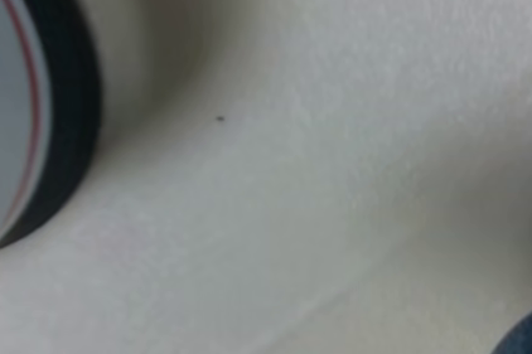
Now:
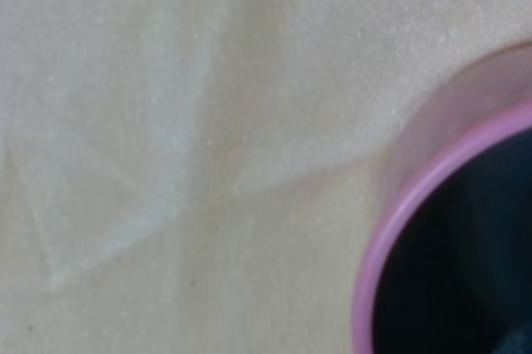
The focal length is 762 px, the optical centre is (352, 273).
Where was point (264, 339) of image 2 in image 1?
out of view
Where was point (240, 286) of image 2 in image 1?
out of view
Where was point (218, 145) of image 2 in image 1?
out of view
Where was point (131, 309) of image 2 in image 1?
out of view
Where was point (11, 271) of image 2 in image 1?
out of view
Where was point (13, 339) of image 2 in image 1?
out of view
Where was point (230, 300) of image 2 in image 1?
out of view
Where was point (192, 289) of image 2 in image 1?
out of view
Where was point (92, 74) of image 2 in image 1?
out of view
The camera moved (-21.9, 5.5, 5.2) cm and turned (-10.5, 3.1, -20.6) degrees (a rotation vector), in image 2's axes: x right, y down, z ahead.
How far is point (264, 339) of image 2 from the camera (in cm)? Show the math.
Match in image 1: out of view, so can't triangulate
Estimated depth ≈ 21.0 cm
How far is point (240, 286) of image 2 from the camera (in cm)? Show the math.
Match in image 1: out of view, so can't triangulate
Estimated depth ≈ 20.3 cm
